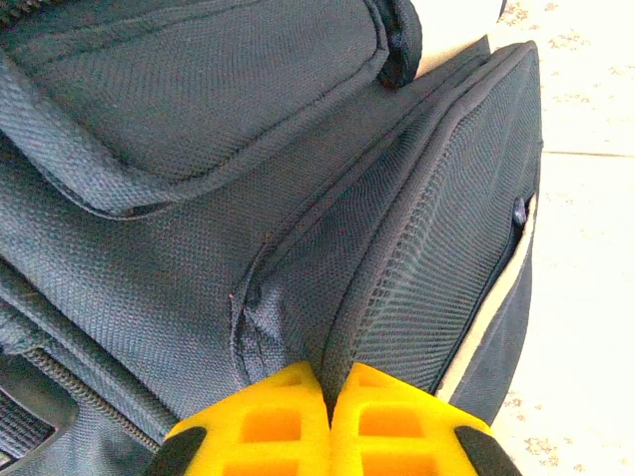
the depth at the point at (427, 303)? About 125 mm.
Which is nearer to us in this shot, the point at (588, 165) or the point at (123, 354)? The point at (123, 354).
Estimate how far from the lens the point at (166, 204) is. About 93 mm.
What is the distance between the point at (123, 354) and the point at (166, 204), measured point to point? About 43 mm.
